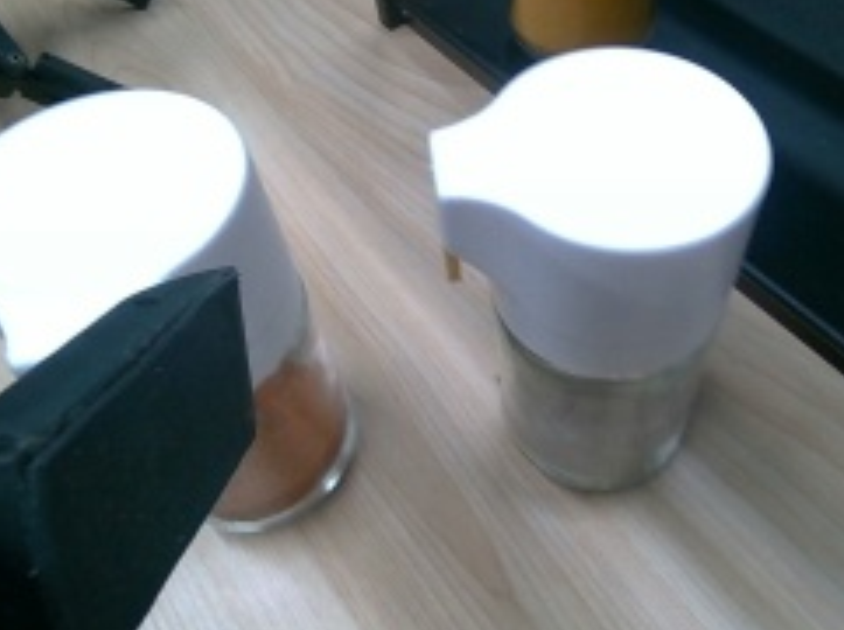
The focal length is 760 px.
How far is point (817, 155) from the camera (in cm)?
31.5
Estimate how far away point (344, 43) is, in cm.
38.7
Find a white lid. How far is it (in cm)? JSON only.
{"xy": [85, 211], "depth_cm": 14.6}
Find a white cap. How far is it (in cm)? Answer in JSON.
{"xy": [600, 176], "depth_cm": 14.9}
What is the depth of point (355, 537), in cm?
23.4
